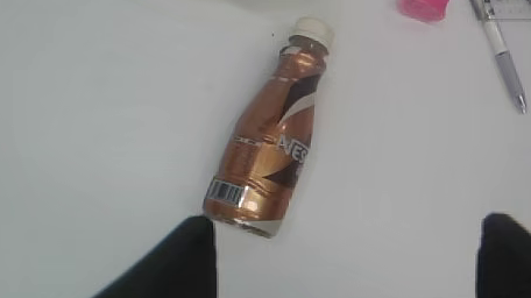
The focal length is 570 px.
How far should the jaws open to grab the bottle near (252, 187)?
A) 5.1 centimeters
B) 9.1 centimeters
A
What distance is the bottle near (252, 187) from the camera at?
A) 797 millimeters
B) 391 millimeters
B
